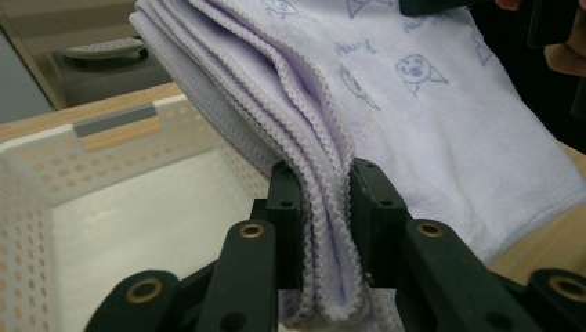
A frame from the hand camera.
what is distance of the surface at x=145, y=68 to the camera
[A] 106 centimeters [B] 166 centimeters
B
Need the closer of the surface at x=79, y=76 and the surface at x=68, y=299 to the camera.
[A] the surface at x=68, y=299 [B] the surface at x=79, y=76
A
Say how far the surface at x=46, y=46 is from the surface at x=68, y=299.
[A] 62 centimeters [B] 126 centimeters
B
